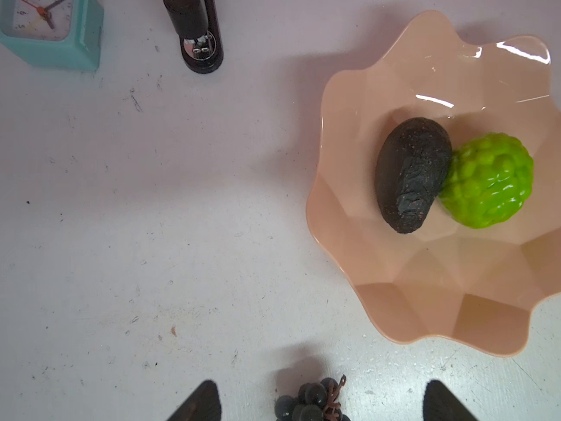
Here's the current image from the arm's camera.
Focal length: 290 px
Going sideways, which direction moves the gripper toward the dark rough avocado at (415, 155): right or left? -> Right.
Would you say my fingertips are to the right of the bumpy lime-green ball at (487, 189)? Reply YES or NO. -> NO.
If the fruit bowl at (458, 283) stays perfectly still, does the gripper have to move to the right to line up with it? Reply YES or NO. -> YES.
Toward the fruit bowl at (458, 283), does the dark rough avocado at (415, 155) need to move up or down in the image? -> Down.
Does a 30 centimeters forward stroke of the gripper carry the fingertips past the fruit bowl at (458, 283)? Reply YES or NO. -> YES.
